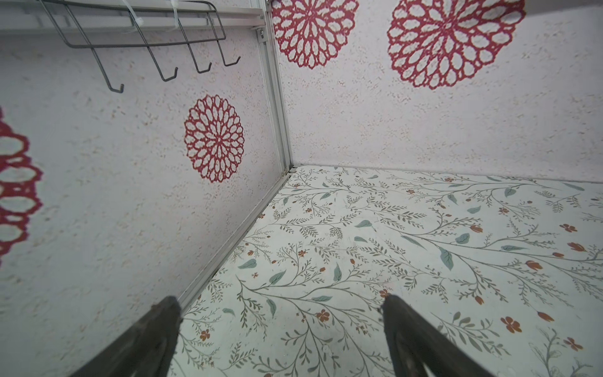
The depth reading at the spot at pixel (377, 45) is 46cm.
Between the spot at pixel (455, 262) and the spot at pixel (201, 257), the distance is 45cm.
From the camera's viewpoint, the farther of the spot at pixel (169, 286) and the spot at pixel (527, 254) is the spot at pixel (169, 286).
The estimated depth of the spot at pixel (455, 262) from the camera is 31cm.
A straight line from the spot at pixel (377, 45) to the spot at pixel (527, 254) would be 44cm long.
